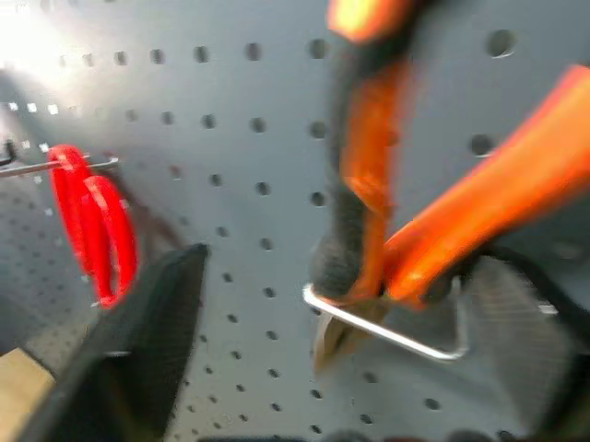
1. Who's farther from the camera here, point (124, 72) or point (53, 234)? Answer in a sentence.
The more distant is point (53, 234).
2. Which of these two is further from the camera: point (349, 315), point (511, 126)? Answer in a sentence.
It's point (349, 315).
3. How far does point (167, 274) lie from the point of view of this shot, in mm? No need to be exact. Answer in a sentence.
That's 80 millimeters.
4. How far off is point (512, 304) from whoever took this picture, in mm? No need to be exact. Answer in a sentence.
The depth is 77 millimeters.
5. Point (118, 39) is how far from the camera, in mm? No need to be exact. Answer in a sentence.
It's about 152 millimeters away.
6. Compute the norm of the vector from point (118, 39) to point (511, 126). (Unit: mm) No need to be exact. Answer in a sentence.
The distance is about 153 millimeters.
